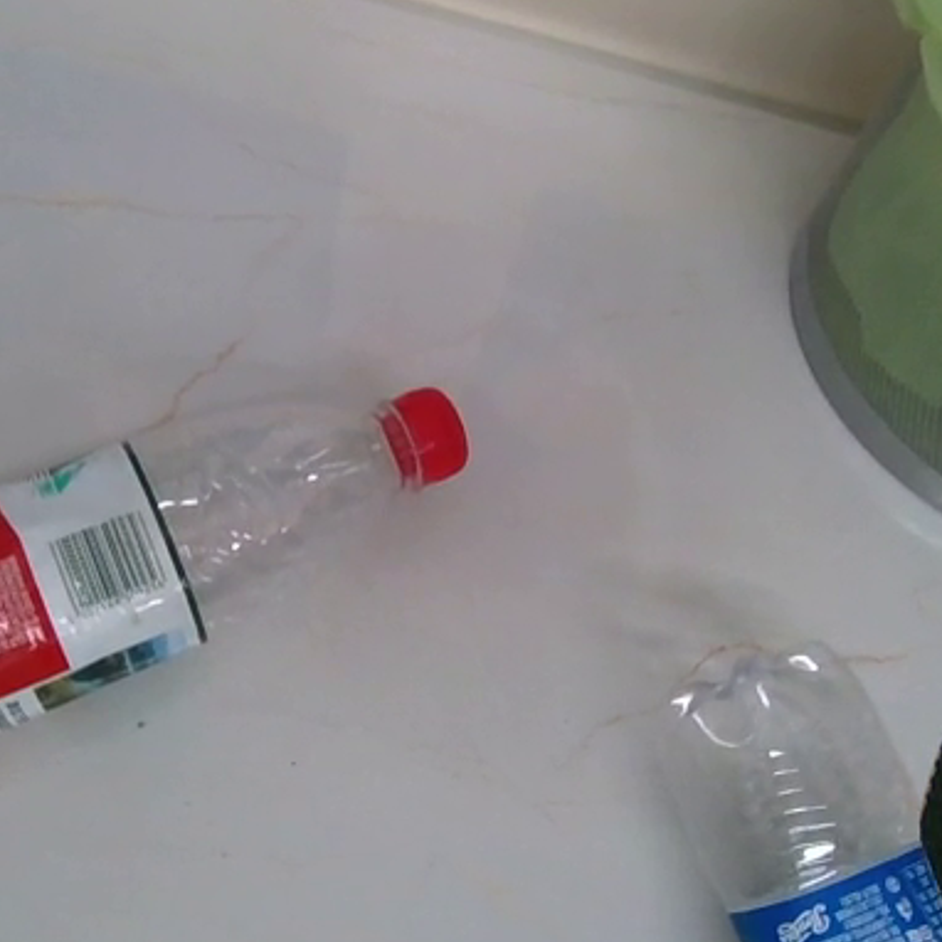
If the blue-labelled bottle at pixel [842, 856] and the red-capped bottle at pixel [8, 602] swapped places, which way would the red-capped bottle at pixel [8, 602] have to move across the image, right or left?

Right.

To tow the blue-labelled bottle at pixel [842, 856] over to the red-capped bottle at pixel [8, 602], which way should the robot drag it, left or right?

Left.

